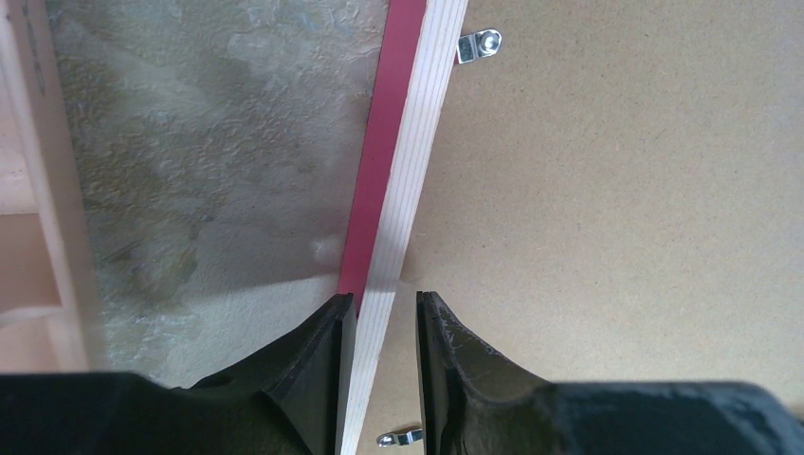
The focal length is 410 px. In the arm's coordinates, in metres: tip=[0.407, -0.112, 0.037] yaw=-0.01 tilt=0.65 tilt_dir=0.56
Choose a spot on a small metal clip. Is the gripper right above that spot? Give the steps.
Small metal clip: pixel (478, 45)
Where the gripper would land: (375, 288)
Gap right in the picture ≈ 0.041 m
Gap up in the picture ≈ 0.082 m
Picture right, in the arm's axes = (cos(yaw), sin(yaw)) = (cos(-0.01), sin(-0.01)) = (1.000, -0.010)
Picture up, in the arm's axes = (-sin(yaw), cos(yaw)) = (0.010, 1.000)
Move = gap right · picture right + gap up · picture up = 0.041 · (1.000, -0.010) + 0.082 · (0.010, 1.000) = (0.042, 0.082) m
New position = tip + move = (0.407, -0.112) + (0.042, 0.082) = (0.449, -0.030) m
Distance to move = √(0.042² + 0.082²) = 0.092 m
Lined up (within 0.02 m)? 0.092 ≥ 0.02, so no
